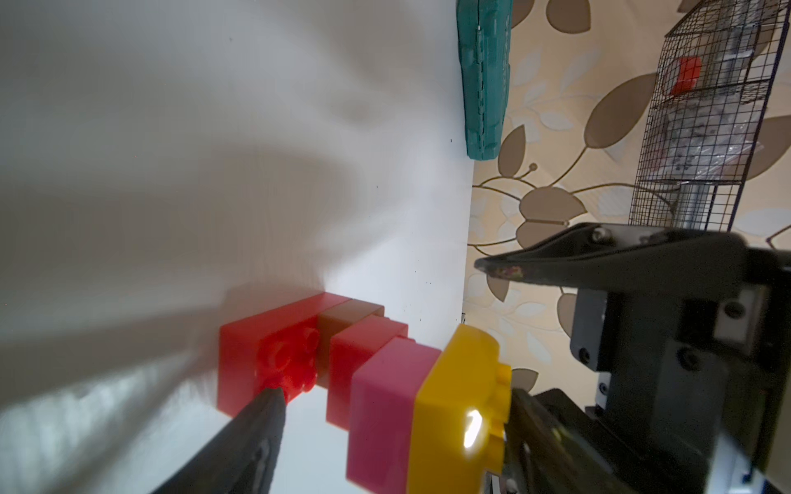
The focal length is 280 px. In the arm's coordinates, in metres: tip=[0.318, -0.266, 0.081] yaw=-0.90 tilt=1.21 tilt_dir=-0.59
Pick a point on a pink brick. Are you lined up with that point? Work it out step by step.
Pink brick: at (388, 379)
Going straight down, the gripper lands at: (333, 384)
Gap right in the image ≈ -0.010 m (measured parallel to the ground, though from here the point appears right of the landing spot)
Gap up in the image ≈ 0.016 m
Image right, in the arm's axes = (cos(yaw), sin(yaw)) = (cos(-0.90), sin(-0.90)) = (0.622, -0.783)
Image up, in the arm's axes = (-sin(yaw), cos(yaw)) = (0.783, 0.622)
Move = gap right × image right + gap up × image up = -0.010 × (0.622, -0.783) + 0.016 × (0.783, 0.622) = (0.006, 0.018) m
Goal = tip + move = (0.318, -0.266) + (0.006, 0.018) = (0.324, -0.248) m
Length of the move = √(0.006² + 0.018²) = 0.019 m
Lined up (within 0.02 m)? 0.019 < 0.02, so yes
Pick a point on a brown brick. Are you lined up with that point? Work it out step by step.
Brown brick: at (347, 313)
Going straight down, the gripper lands at: (333, 384)
Gap right in the image ≈ 0.026 m
Gap up in the image ≈ 0.015 m
Image right, in the arm's axes = (cos(yaw), sin(yaw)) = (cos(-0.90), sin(-0.90)) = (0.622, -0.783)
Image up, in the arm's axes = (-sin(yaw), cos(yaw)) = (0.783, 0.622)
Move = gap right × image right + gap up × image up = 0.026 × (0.622, -0.783) + 0.015 × (0.783, 0.622) = (0.028, -0.011) m
Goal = tip + move = (0.318, -0.266) + (0.028, -0.011) = (0.346, -0.277) m
Length of the move = √(0.028² + (-0.011)²) = 0.030 m
Lined up (within 0.02 m)? 0.030 ≥ 0.02, so no
